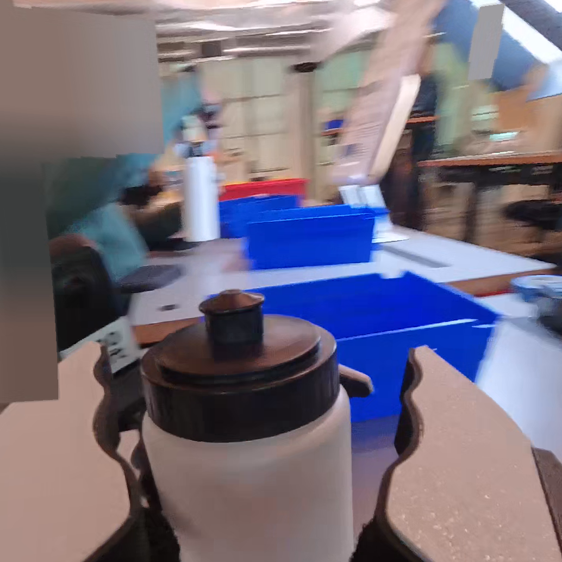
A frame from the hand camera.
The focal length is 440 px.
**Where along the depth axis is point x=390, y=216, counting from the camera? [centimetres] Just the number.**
466.9

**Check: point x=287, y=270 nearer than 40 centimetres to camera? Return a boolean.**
False

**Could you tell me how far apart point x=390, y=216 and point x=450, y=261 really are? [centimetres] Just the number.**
383.4

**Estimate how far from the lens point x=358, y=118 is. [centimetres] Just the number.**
129.5

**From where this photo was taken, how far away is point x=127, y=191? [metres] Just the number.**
1.389

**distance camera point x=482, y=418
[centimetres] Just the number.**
9.3

